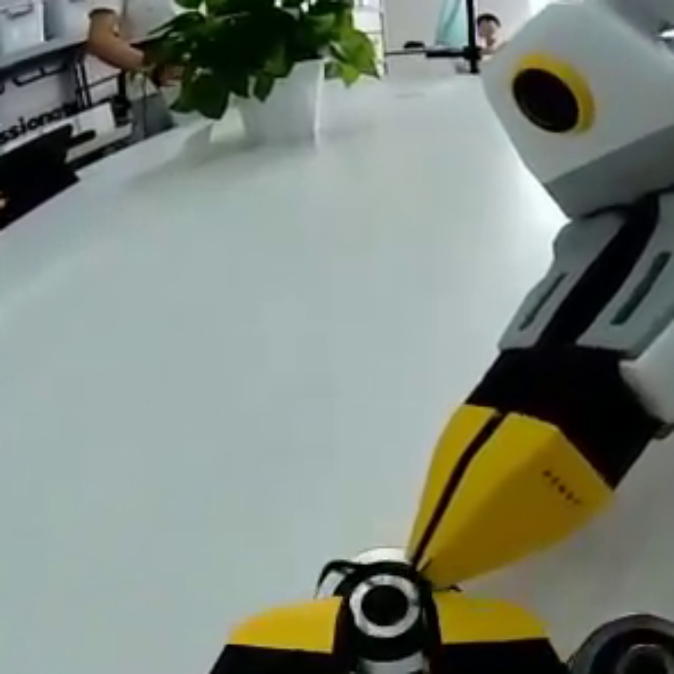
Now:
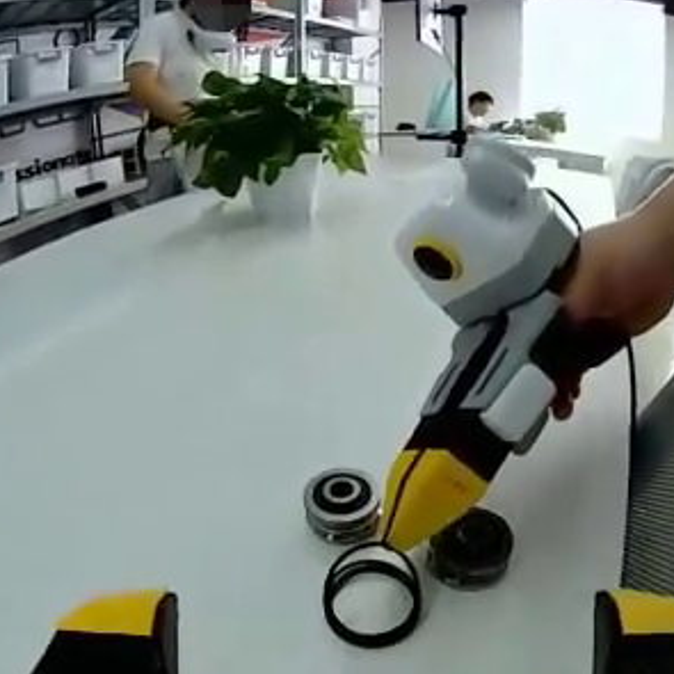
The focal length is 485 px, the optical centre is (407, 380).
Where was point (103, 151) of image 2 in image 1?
[91, 100]
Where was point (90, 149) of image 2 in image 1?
[77, 100]
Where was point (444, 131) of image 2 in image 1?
[455, 47]
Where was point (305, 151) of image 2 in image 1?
[302, 59]
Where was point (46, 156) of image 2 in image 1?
[31, 113]
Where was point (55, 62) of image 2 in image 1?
[29, 15]
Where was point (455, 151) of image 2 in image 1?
[469, 69]
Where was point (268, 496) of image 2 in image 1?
[263, 578]
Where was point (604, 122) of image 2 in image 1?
hidden
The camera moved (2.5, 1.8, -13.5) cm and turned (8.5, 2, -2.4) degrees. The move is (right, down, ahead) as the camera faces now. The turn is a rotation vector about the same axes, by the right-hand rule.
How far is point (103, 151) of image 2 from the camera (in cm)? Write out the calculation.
Same point in image 1: (91, 100)
Lens distortion: too large to triangulate
Depth by eye ≈ 221.7 cm
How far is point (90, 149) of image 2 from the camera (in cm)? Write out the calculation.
Same point in image 1: (77, 100)
Lens distortion: too large to triangulate
Depth by eye ≈ 216.7 cm
